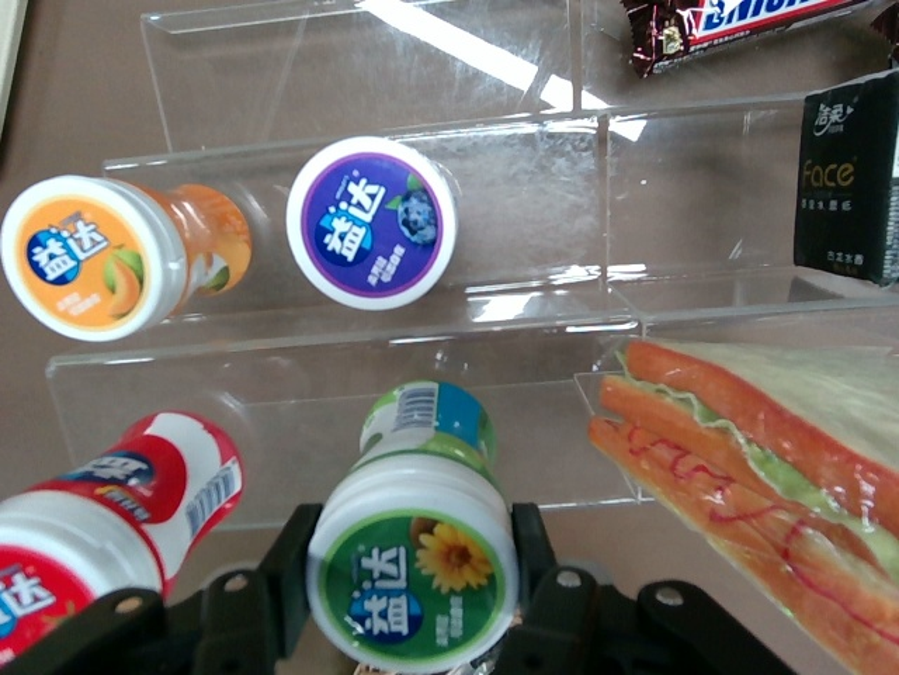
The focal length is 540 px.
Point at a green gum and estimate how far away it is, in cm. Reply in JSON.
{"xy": [413, 568], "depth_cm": 13.2}
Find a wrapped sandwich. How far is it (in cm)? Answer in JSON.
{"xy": [759, 450], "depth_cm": 14.3}
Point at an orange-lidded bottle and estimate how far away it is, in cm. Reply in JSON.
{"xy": [106, 253], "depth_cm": 17.6}
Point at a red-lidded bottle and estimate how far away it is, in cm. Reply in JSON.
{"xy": [100, 556], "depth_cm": 14.0}
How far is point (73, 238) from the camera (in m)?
0.175
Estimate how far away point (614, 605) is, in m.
0.103
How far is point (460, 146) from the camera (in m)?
0.324
